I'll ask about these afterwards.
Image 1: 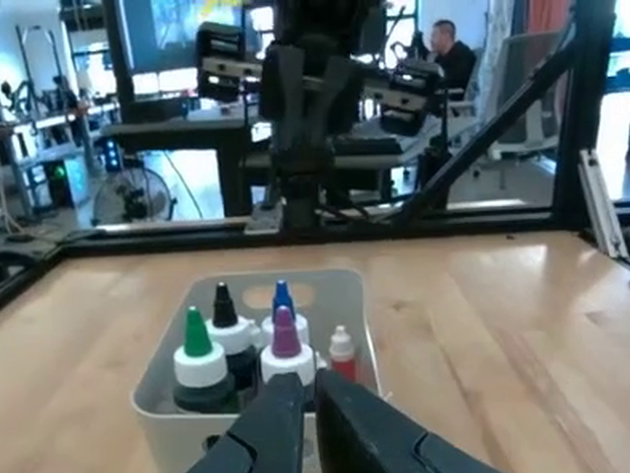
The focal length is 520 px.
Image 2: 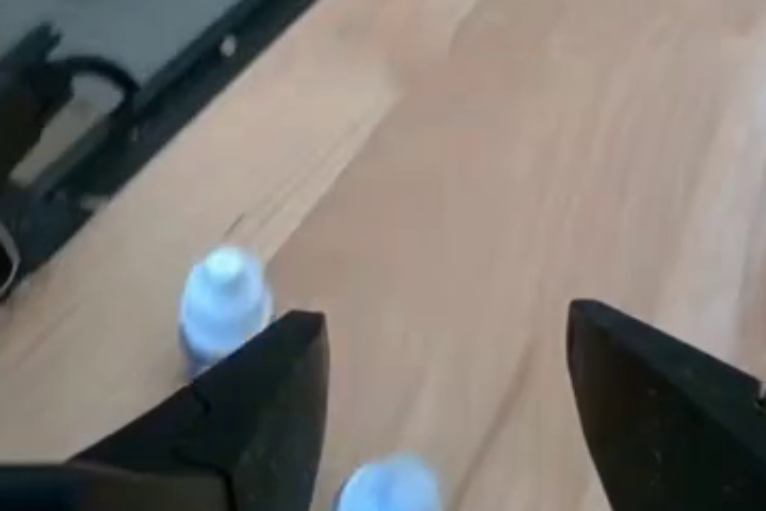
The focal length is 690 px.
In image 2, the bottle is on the left.
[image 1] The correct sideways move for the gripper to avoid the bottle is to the right.
